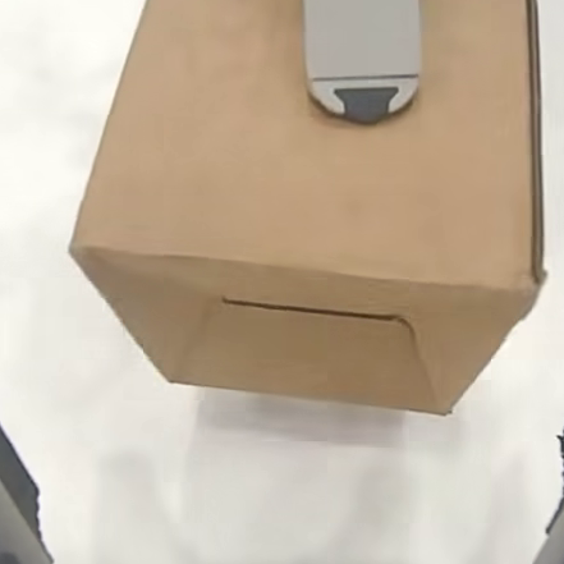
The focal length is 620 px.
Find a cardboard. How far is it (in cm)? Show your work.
Position in the image: (267, 243)
Opposite edges: (100, 147), (538, 164)
Apparent size = √((538 - 100)² + (164 - 147)²) = 438 px
Real size ≈ 8.0 cm
Distance = focal length × real size / apparent size = 620 × 8.0 / 438 = 11.3 cm
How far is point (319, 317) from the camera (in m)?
0.119
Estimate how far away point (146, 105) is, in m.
0.118
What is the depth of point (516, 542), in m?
0.178
